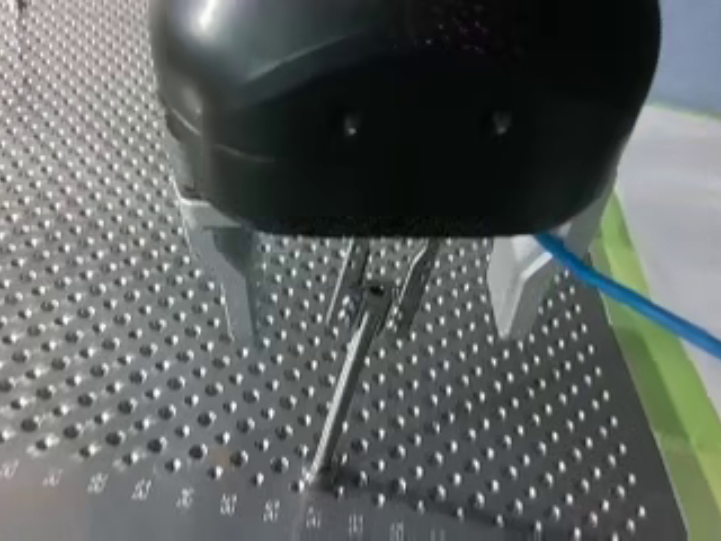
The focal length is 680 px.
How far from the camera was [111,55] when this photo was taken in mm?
632

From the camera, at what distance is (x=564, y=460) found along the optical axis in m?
0.38

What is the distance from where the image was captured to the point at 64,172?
476 millimetres

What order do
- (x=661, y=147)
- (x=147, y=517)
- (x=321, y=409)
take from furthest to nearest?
(x=661, y=147) > (x=321, y=409) > (x=147, y=517)

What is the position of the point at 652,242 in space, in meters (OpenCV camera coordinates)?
(0.244, -0.023, 0.590)

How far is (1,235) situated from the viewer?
41.4 cm

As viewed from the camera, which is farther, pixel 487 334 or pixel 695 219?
pixel 695 219

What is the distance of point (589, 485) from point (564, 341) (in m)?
0.11

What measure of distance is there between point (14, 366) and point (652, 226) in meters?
0.52

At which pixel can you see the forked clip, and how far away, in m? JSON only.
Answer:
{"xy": [381, 289], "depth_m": 0.258}

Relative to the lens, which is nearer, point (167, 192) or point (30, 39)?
point (167, 192)

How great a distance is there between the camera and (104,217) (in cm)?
44.8

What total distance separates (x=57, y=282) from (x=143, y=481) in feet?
0.48

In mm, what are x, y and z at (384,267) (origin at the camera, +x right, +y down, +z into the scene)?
(16, -2, 475)

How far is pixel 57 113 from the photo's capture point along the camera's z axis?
53.4 centimetres

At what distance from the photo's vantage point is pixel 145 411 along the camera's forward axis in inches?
13.31

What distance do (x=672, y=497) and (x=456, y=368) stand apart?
0.13 m

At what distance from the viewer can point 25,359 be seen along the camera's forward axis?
34.9cm
